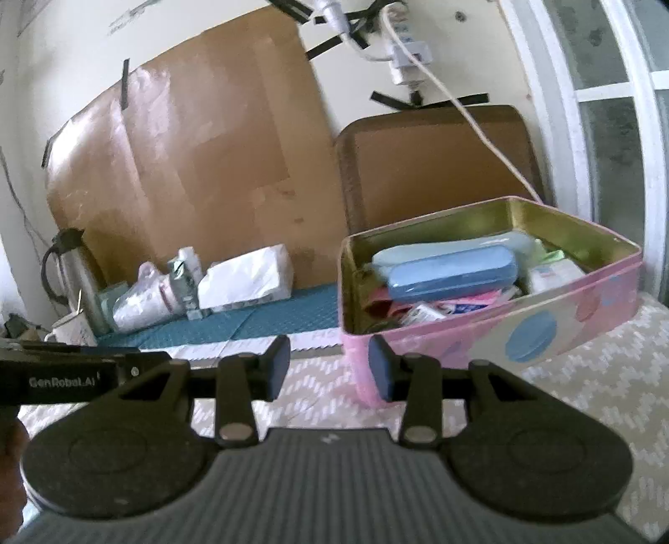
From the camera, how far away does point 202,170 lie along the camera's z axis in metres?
0.531

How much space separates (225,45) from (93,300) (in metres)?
0.593

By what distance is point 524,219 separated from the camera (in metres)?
0.416

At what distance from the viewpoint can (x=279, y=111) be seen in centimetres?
48.2

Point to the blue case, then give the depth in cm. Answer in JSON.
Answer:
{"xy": [452, 272], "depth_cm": 29.2}

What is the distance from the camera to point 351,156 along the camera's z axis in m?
0.492

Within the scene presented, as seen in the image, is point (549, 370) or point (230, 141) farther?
point (230, 141)

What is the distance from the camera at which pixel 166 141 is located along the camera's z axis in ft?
1.684

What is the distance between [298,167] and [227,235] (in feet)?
0.624

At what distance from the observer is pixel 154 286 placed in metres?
0.534

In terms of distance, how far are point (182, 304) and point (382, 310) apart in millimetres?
382

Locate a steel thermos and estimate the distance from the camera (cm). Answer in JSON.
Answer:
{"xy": [80, 276], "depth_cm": 53.2}

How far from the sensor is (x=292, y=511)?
0.037 metres

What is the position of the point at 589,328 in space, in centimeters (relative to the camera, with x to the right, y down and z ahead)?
(21.9, 4.9, 19.2)

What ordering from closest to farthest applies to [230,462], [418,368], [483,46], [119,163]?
[230,462] < [418,368] < [483,46] < [119,163]

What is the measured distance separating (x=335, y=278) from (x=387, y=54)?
40.0 cm

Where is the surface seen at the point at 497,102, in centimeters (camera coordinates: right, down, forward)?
(30.5, -30.5, 44.7)

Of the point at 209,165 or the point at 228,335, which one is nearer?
the point at 228,335

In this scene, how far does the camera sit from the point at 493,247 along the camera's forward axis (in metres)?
0.298
